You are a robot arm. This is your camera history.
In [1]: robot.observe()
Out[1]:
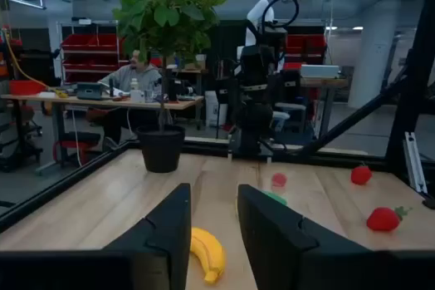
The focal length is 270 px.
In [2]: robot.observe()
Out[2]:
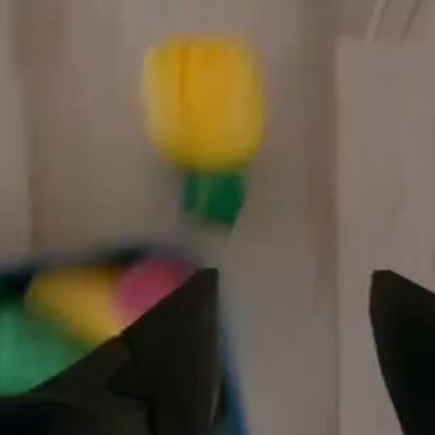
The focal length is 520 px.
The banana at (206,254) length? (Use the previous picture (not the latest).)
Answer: Approximately 7.7cm.
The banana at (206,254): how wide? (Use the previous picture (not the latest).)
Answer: Around 3.6cm, I'd say.
